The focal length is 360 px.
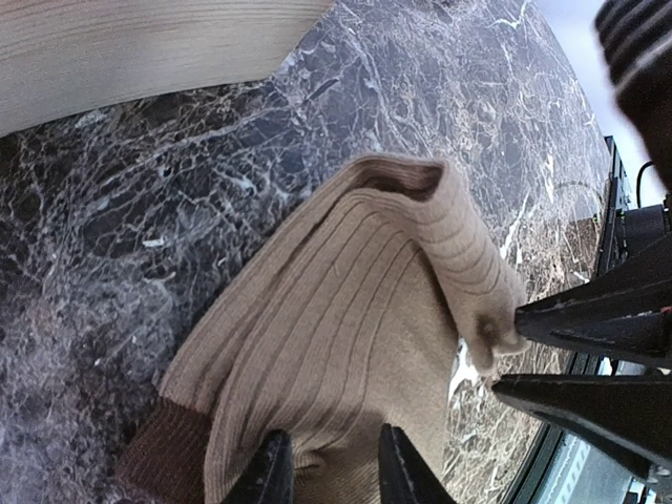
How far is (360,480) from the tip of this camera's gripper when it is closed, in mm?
21

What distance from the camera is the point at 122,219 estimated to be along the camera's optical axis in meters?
0.08

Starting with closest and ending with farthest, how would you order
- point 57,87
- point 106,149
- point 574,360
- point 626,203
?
1. point 57,87
2. point 106,149
3. point 574,360
4. point 626,203

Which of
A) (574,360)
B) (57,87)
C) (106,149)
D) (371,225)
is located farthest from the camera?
(574,360)

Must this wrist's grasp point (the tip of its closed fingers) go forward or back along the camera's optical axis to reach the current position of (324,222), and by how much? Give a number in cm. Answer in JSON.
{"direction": "forward", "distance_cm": 1.9}

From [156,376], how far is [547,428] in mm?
237

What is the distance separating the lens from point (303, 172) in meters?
0.12

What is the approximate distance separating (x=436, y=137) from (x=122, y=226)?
13.5cm

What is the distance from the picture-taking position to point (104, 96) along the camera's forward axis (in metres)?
0.08

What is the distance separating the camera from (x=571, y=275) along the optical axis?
0.753ft

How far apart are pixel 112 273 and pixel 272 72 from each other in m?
0.08

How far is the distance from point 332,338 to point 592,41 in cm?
54.3

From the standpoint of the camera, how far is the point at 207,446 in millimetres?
84

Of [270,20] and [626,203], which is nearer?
[270,20]

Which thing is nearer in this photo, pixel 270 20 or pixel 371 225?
pixel 270 20

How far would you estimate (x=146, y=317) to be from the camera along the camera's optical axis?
0.278 ft

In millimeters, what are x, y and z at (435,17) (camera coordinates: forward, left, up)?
(177, -64, 141)

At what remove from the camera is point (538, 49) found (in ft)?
0.91

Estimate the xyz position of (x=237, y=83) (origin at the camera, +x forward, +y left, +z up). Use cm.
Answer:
(10.6, 2.9, 5.5)

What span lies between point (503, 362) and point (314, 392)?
0.12m

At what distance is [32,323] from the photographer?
0.07 meters

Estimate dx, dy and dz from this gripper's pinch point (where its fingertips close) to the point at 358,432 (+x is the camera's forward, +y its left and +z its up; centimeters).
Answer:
(0.9, -0.7, -0.2)

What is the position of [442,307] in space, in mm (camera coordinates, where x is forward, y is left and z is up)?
(126, -42, -20)

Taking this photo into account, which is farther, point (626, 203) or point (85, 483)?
point (626, 203)

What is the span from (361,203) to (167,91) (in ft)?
0.23

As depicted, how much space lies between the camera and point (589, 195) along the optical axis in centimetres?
28.4

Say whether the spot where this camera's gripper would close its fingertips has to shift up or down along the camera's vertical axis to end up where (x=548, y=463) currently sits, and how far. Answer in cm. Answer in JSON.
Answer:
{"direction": "down", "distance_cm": 9.7}
